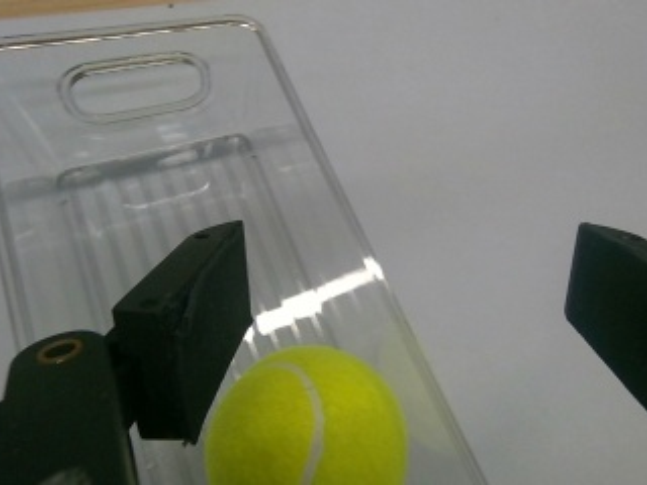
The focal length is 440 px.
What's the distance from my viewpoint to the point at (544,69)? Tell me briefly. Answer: 31.3 cm.
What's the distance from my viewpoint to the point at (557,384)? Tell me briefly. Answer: 21.6 cm.
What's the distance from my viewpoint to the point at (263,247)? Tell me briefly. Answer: 22.3 cm.
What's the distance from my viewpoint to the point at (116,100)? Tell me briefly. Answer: 24.0 cm.
